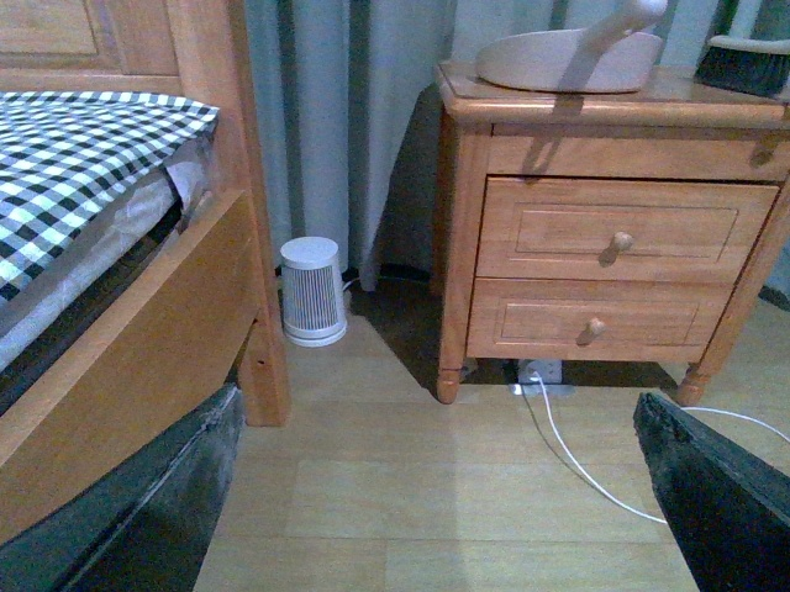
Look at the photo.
> How far left/right must the TCP travel to sit in line with the checked cloth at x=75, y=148 (cm)? Use signs: + is right.
-24.9
> How far in front of the end effector tip, along its axis, is the checked cloth (cm)?
30.1
